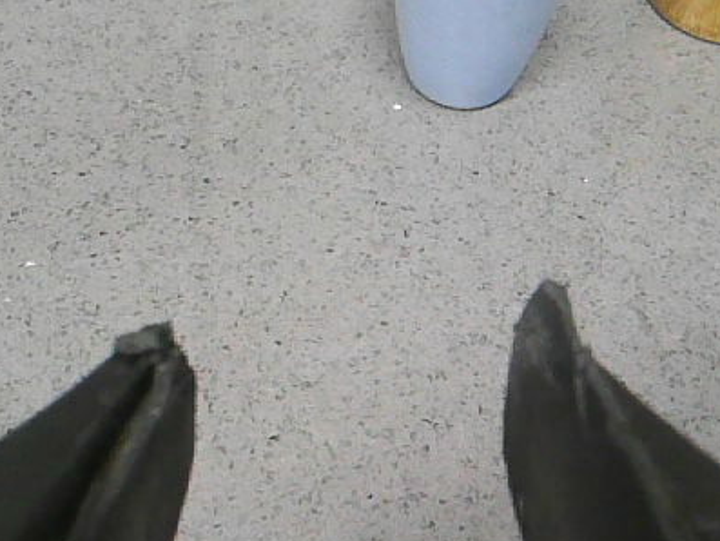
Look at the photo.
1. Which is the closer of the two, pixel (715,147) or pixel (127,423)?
pixel (127,423)
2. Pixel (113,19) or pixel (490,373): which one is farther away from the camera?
pixel (113,19)
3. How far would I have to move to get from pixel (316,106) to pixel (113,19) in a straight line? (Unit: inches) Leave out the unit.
4.7
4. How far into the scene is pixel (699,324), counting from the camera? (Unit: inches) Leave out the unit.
14.0
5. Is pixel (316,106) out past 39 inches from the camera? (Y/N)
N
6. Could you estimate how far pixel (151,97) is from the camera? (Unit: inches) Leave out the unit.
16.2
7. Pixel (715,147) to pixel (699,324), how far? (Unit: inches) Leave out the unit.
3.8
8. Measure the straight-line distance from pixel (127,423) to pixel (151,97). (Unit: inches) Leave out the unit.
13.4
